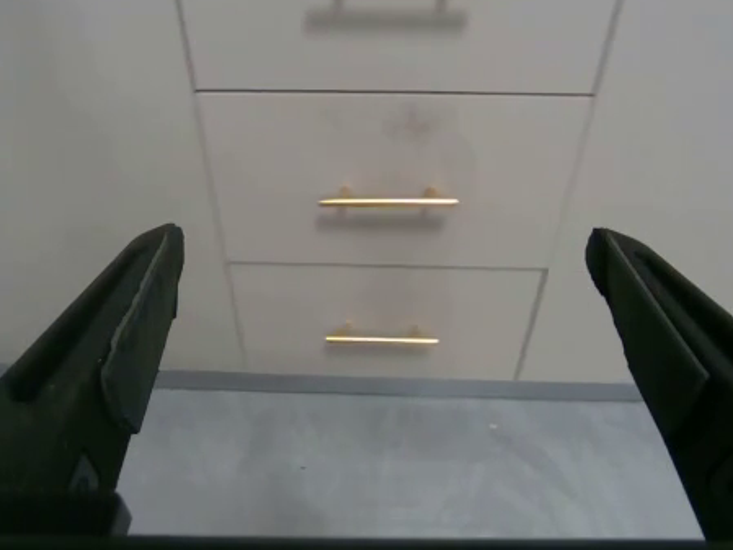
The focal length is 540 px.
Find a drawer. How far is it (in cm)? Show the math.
Pixel: (506, 35)
Endpoints: (186, 27), (606, 27)
Size in the image = 606 − 186 = 420 px
Physical size ≈ 40.2 cm
Distance = focal length × physical size / size in the image = 540 × 40.2 / 420 = 51.7 cm
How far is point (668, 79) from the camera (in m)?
0.538
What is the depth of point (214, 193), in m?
0.630
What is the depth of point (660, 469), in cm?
78.8
